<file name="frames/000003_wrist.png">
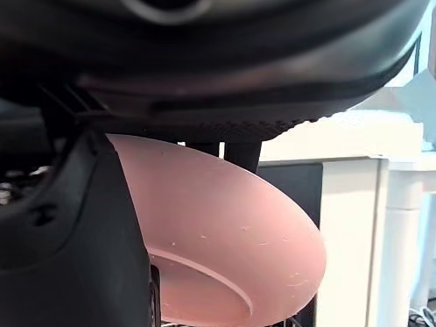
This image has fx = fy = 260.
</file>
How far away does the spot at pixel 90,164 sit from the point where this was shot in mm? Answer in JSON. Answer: {"result_mm": 55}
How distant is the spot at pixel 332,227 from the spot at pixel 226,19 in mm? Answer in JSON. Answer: {"result_mm": 469}
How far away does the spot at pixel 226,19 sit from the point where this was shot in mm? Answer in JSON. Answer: {"result_mm": 49}
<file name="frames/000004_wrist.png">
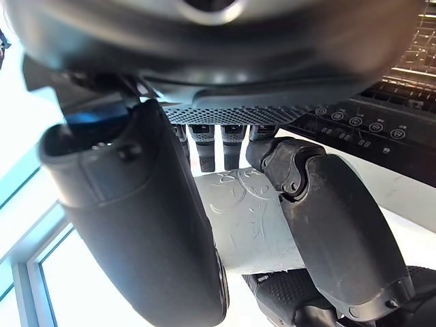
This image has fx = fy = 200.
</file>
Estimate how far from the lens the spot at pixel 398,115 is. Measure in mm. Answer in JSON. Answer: {"result_mm": 287}
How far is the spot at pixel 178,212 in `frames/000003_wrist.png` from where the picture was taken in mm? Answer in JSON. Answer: {"result_mm": 92}
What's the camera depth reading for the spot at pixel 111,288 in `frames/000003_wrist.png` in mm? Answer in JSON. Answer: {"result_mm": 60}
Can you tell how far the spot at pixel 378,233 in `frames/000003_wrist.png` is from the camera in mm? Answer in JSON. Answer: {"result_mm": 504}
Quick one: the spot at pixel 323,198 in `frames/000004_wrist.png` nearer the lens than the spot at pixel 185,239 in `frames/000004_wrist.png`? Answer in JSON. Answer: {"result": false}
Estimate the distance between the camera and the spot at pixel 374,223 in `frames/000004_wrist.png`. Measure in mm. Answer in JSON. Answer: {"result_mm": 97}
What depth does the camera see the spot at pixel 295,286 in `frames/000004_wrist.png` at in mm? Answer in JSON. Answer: {"result_mm": 146}
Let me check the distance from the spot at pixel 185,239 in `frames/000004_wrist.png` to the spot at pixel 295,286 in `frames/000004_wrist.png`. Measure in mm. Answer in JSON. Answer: {"result_mm": 121}
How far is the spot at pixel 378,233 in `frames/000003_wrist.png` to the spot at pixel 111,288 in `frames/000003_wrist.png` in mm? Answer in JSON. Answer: {"result_mm": 555}
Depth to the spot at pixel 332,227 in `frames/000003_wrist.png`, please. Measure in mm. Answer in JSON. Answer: {"result_mm": 458}
